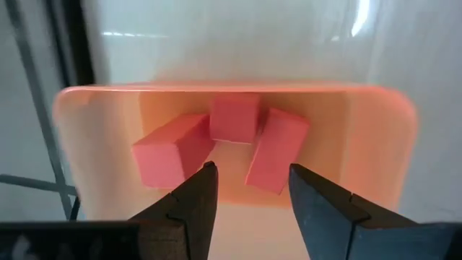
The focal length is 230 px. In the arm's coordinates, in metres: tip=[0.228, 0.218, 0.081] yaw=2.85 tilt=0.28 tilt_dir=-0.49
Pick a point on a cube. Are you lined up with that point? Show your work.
Cube: at (234, 107)
Spot straight below the gripper: (270, 137)
Gap right in the picture ≈ -0.021 m
Gap up in the picture ≈ 0.023 m
Picture right, in the arm's axes = (cos(yaw), sin(yaw)) = (cos(2.85), sin(2.85)) = (-0.958, 0.287)
Picture up, in the arm's axes = (-sin(yaw), cos(yaw)) = (-0.287, -0.958)
Move = gap right * picture right + gap up * picture up = -0.021 * (-0.958, 0.287) + 0.023 * (-0.287, -0.958) = (0.014, -0.028) m
Target = tip + move = (0.228, 0.218) + (0.014, -0.028) = (0.242, 0.190) m
Distance to move = sqrt(0.014^2 + (-0.028)^2) = 0.031 m
Lined up (within 0.02 m)? 0.031 >= 0.02, so no
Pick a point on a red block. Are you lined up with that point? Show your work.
Red block: at (281, 140)
Spot straight below the gripper: (270, 137)
Gap right in the picture ≈ 0.009 m
Gap up in the picture ≈ -0.002 m
Picture right, in the arm's axes = (cos(yaw), sin(yaw)) = (cos(2.85), sin(2.85)) = (-0.958, 0.287)
Picture up, in the arm's axes = (-sin(yaw), cos(yaw)) = (-0.287, -0.958)
Move = gap right * picture right + gap up * picture up = 0.009 * (-0.958, 0.287) + (-0.002) * (-0.287, -0.958) = (-0.008, 0.004) m
Target = tip + move = (0.228, 0.218) + (-0.008, 0.004) = (0.220, 0.222) m
Distance to move = sqrt((-0.008)^2 + 0.004^2) = 0.009 m
Lined up (within 0.02 m)? 0.009 < 0.02, so yes
